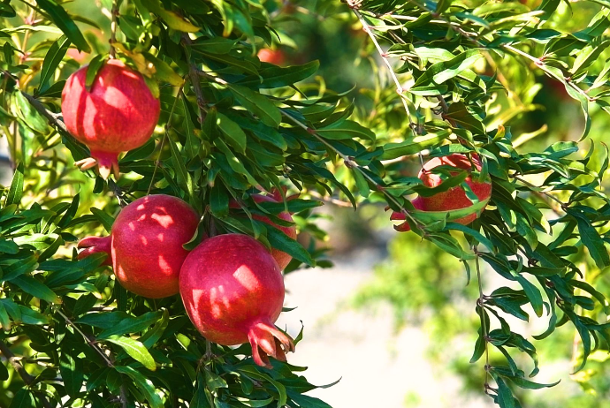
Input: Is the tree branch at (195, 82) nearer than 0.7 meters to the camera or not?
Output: no
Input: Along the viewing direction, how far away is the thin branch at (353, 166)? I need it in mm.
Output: Its depth is about 1018 millimeters.
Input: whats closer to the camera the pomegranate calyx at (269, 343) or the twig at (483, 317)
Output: It's the pomegranate calyx.
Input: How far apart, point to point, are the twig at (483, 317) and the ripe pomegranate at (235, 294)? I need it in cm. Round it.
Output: I'd say 29 centimeters.
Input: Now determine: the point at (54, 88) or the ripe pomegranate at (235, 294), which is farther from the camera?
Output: The point at (54, 88) is the farther one.
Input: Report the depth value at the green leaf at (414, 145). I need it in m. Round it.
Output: 1.03 meters from the camera.
